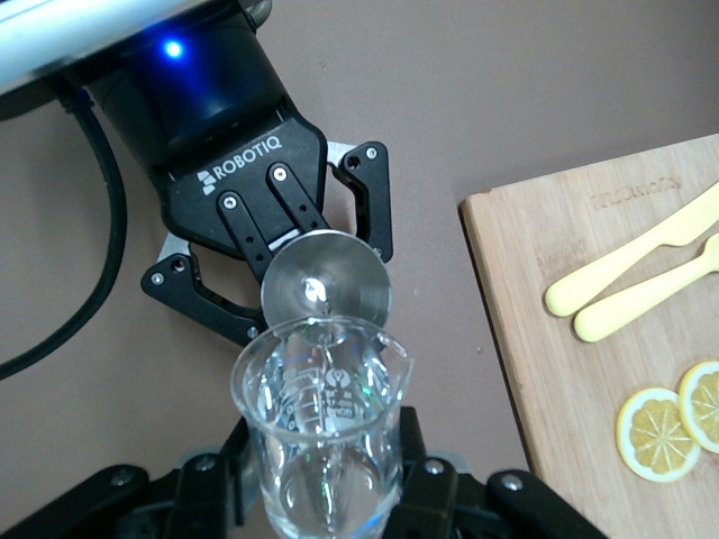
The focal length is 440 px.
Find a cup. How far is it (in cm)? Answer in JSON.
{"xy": [320, 382], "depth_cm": 13.6}
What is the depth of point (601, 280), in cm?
27.8
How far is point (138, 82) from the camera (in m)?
0.15
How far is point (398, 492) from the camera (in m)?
0.13
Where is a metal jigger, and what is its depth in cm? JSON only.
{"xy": [328, 274], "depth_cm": 16.4}
